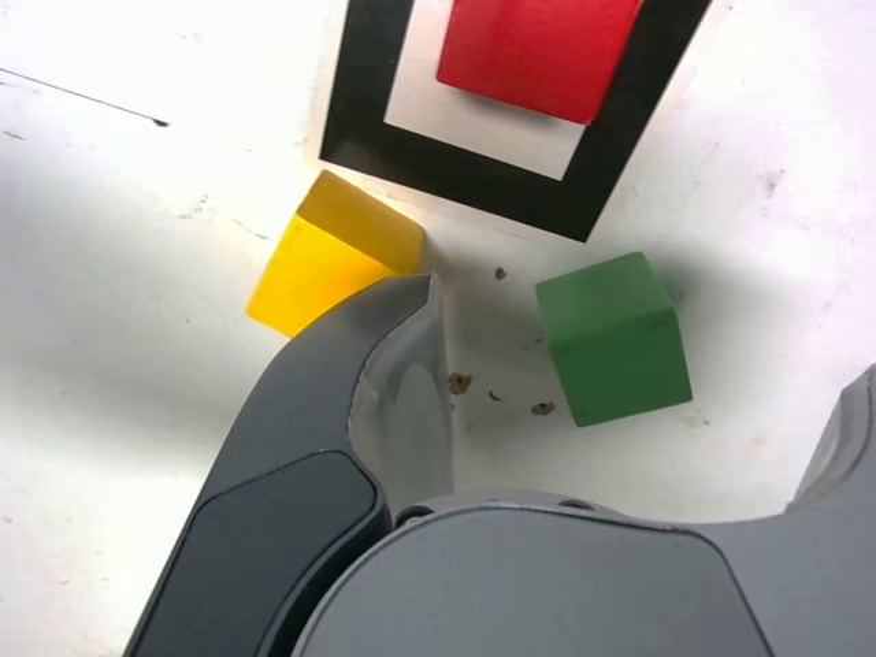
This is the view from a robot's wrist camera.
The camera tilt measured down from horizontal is 56°.
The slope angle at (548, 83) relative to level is 3°.
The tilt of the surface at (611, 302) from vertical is 1°.
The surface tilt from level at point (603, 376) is 4°.
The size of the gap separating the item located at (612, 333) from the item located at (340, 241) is 4.5 centimeters.
